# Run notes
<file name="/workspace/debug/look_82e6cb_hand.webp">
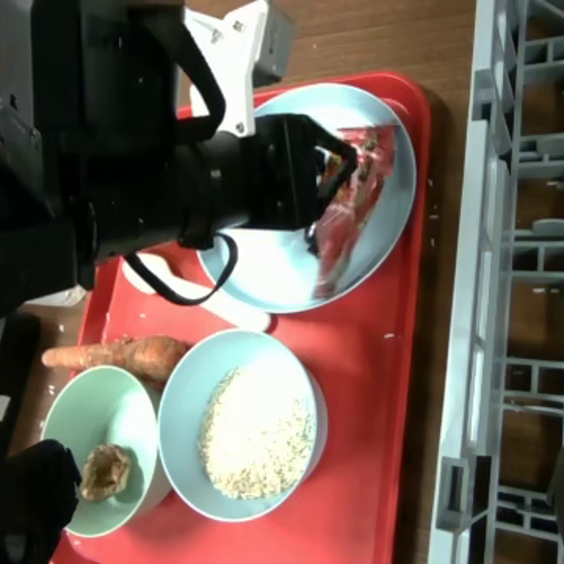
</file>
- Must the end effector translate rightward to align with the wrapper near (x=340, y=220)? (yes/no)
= Yes.
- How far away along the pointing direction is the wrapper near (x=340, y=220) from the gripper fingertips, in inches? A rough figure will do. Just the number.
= 11
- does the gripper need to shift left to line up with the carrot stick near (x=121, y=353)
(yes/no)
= Yes.
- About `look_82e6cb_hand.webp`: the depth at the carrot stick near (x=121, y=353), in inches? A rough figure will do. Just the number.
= 16
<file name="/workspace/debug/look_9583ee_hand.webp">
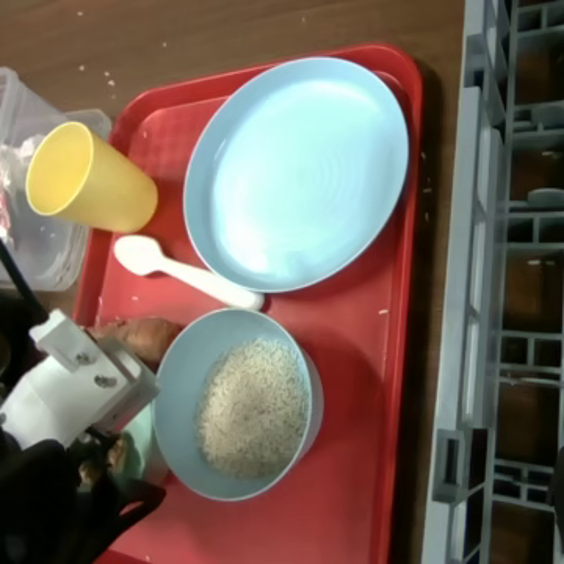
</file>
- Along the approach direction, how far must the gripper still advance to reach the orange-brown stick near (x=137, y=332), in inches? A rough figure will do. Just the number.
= 10
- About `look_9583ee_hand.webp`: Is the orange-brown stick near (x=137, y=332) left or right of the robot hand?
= left
